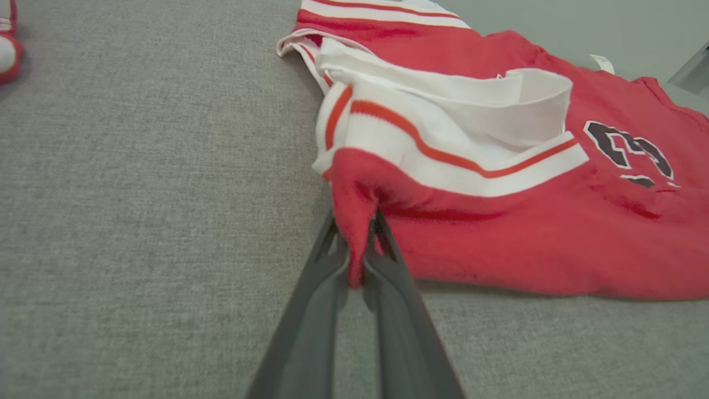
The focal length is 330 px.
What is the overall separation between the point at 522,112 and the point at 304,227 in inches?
4.44

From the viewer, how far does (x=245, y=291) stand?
4.27 inches

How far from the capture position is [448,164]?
12.8cm

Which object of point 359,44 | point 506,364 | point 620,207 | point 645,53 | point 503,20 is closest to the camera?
point 506,364

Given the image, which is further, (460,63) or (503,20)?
(503,20)

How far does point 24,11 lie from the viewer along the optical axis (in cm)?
17.0

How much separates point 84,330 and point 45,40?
0.163 m

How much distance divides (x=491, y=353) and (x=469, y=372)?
0.013 meters

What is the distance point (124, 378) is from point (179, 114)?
11.0 cm

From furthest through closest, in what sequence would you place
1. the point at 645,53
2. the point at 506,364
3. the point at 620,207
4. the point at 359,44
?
the point at 645,53 > the point at 359,44 > the point at 620,207 > the point at 506,364

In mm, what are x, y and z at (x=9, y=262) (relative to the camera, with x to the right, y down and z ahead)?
(-110, 20, 94)

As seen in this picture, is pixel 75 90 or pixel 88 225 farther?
pixel 75 90

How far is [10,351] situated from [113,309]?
0.091ft

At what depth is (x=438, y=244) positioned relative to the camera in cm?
12.8

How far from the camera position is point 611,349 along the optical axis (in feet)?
0.437

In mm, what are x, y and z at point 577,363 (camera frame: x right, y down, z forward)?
(88, 65, 126)

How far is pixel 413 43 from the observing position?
241 millimetres

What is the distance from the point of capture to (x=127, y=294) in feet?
0.324

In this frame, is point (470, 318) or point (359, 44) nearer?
point (470, 318)

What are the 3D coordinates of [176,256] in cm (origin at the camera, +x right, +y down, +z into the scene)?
(-6.2, 2.0, 10.9)

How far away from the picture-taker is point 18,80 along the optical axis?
137 mm

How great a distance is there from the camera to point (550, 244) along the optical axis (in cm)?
14.4

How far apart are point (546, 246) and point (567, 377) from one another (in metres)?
0.052
